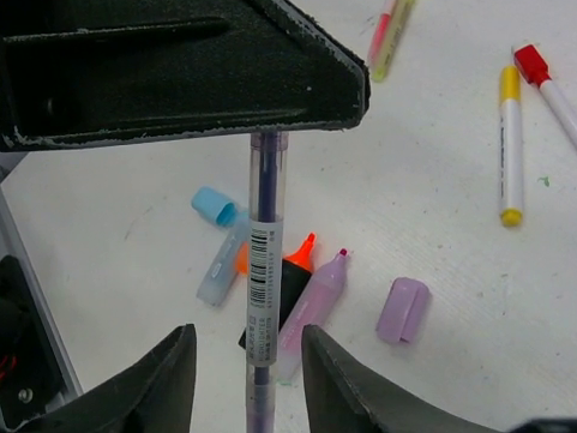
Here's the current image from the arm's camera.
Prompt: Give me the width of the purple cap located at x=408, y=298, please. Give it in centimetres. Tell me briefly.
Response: Close to 2.5 centimetres.

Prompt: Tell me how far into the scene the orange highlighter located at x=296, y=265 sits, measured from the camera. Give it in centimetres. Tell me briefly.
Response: Somewhere near 34.7 centimetres.

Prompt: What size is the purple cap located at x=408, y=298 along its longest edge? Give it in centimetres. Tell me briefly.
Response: About 4.2 centimetres.

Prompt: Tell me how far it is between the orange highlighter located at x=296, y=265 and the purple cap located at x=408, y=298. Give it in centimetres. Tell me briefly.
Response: It comes to 8.5 centimetres.

